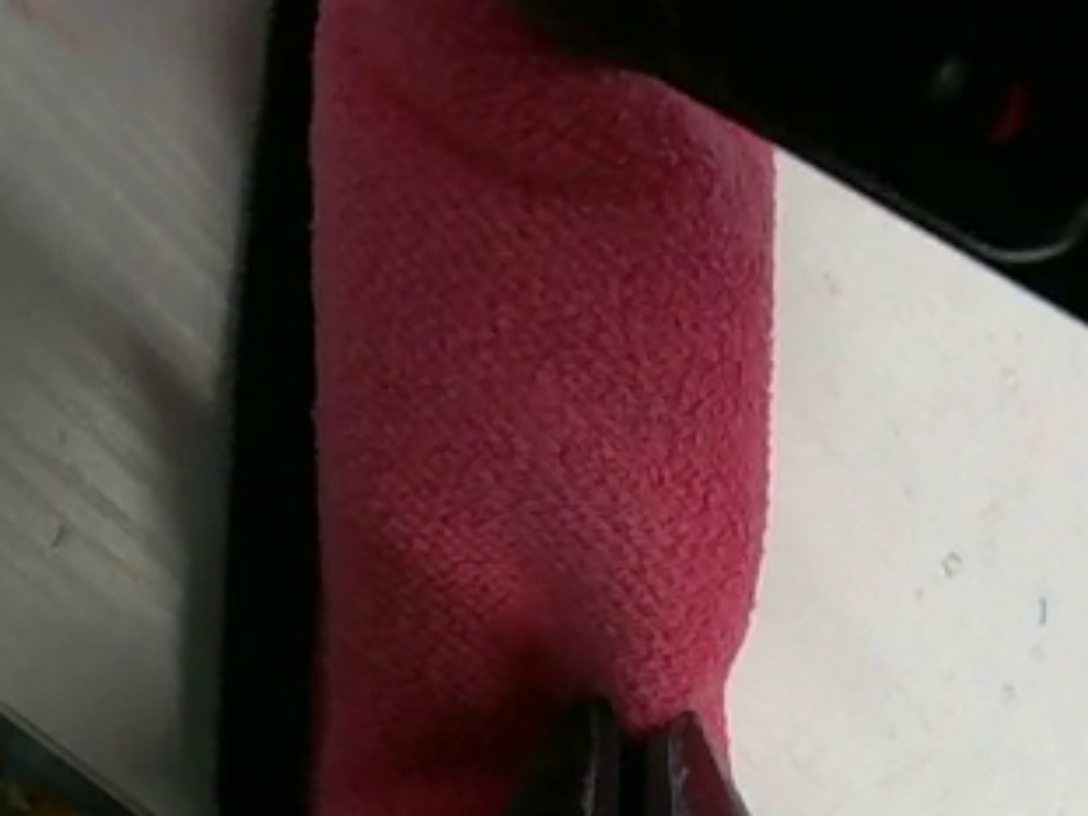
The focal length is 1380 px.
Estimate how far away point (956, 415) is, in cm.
24.1
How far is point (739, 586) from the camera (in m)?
0.145
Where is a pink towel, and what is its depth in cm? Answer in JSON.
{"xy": [544, 232], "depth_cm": 13.0}
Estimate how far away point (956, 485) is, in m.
0.244
